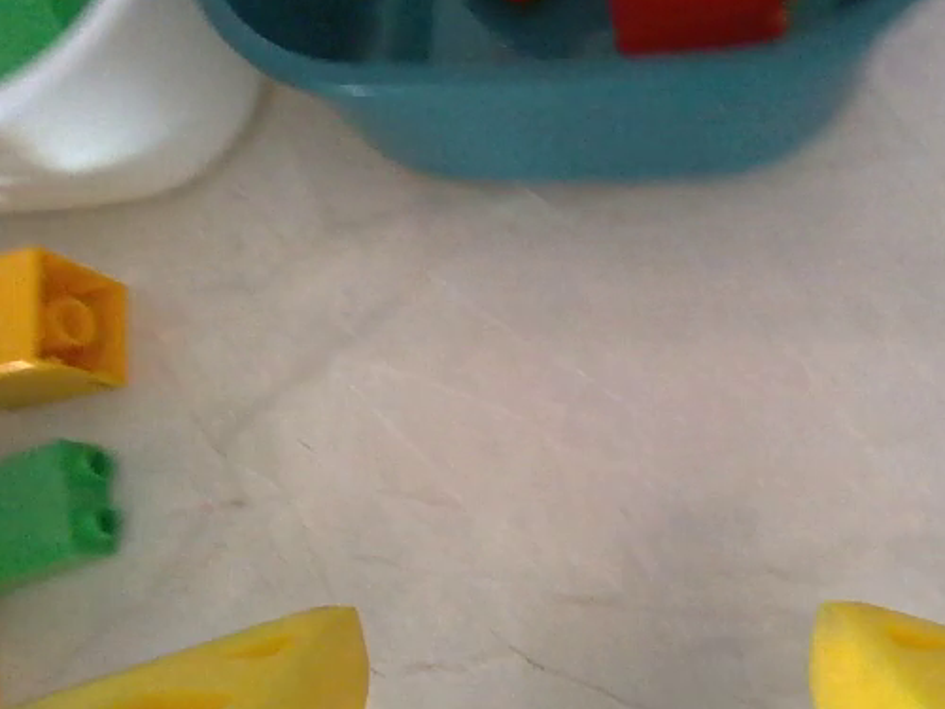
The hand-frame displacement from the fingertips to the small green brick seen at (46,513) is 136 millimetres to the left, 45 millimetres down and 83 millimetres forward.
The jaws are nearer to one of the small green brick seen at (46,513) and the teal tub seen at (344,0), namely the small green brick.
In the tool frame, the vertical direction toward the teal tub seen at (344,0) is up.
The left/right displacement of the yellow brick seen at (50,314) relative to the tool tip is 138 millimetres to the left.
